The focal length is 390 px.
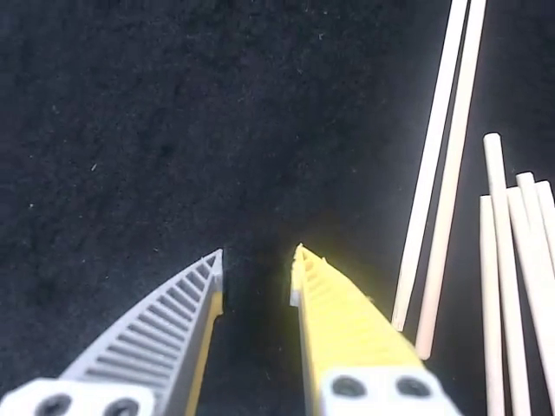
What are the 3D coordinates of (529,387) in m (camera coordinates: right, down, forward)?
(0.099, 0.070, 0.148)

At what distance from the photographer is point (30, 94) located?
0.514 feet

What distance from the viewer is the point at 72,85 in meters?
0.16

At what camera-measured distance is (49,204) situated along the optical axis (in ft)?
0.49

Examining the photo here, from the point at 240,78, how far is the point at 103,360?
0.380 ft

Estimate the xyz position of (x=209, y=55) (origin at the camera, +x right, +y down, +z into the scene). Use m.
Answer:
(-0.024, -0.060, 0.160)

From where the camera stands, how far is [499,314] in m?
0.15

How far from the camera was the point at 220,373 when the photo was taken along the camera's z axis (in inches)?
5.70

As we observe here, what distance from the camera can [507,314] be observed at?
0.494ft

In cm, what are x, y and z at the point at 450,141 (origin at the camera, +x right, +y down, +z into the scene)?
(7.3, -2.4, 15.9)

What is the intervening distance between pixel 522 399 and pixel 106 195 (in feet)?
0.57

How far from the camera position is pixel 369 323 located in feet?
0.31

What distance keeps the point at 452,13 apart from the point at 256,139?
9.9cm

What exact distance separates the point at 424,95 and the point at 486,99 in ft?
0.09

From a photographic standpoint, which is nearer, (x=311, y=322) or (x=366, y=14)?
(x=311, y=322)

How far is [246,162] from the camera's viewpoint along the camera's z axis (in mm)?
155

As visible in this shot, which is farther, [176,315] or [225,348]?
[225,348]

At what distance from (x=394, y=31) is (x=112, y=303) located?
0.15 metres

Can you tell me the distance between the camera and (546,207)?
6.15 inches

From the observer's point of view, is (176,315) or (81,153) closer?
(176,315)

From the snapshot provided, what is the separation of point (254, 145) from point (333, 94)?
3.8cm
